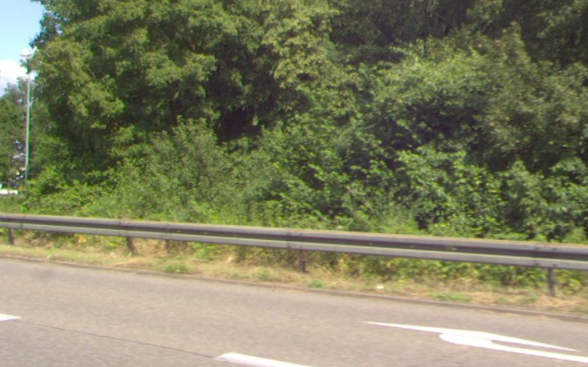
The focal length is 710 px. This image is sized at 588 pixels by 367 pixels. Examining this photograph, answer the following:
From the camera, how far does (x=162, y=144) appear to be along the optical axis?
24.4 meters

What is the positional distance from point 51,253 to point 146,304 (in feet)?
19.7

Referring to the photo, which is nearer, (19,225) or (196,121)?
(19,225)

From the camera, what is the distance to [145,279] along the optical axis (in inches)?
455

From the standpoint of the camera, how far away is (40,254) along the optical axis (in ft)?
47.9

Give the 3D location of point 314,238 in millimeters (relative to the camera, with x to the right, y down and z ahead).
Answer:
(337, 805, 10914)

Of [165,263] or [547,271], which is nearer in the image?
[547,271]

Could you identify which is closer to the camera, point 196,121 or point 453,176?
point 453,176

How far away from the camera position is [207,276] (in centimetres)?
1156

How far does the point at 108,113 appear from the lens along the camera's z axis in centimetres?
2764

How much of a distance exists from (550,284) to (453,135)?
232 inches

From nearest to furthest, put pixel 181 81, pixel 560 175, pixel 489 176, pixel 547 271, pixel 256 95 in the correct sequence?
1. pixel 547 271
2. pixel 560 175
3. pixel 489 176
4. pixel 181 81
5. pixel 256 95

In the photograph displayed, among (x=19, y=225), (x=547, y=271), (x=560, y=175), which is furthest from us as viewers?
(x=19, y=225)

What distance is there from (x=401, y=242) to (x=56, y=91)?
2060cm

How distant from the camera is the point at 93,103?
90.1ft

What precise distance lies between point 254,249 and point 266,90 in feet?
57.3

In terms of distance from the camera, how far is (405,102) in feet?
47.8

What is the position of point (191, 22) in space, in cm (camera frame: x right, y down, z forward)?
(-351, -543, 2566)

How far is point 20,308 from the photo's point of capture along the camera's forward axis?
29.1 feet

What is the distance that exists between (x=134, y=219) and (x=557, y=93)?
375 inches

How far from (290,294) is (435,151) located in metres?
5.25

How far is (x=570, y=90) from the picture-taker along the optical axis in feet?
44.5

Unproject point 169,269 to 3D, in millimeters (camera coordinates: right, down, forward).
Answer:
(-1987, 1360, 12171)
